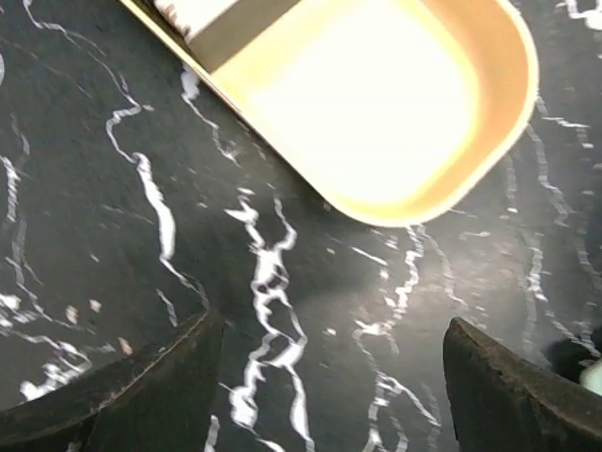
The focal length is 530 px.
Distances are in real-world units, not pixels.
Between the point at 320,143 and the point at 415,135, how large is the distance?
0.043 m

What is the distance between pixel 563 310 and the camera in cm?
25.3

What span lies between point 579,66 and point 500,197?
71 mm

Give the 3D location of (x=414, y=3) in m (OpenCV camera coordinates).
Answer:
(0.049, -0.097, 0.231)

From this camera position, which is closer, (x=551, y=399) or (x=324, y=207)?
(x=551, y=399)

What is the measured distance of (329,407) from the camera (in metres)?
0.257

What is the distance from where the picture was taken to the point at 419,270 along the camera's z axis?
0.251 metres

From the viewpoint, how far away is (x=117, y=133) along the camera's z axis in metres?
0.243

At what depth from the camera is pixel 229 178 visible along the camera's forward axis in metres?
0.245

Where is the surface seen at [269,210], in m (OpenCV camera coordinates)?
(-0.014, -0.007, 0.247)

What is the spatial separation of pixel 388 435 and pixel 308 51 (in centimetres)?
18.9

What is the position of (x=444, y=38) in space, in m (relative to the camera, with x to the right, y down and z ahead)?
(0.063, -0.082, 0.232)

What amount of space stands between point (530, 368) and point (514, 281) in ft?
0.541

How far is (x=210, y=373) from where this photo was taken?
14.0 cm

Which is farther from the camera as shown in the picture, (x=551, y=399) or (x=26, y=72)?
(x=26, y=72)

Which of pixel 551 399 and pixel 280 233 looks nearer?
pixel 551 399

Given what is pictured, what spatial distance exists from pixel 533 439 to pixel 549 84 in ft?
0.687

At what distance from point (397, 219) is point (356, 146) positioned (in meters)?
0.048

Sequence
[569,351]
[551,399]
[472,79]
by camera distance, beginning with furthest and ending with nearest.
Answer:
1. [569,351]
2. [472,79]
3. [551,399]

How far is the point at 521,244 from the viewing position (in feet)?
0.820

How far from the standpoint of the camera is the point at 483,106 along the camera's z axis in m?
0.231

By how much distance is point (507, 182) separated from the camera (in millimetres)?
247

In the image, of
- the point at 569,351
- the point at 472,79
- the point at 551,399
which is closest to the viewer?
the point at 551,399
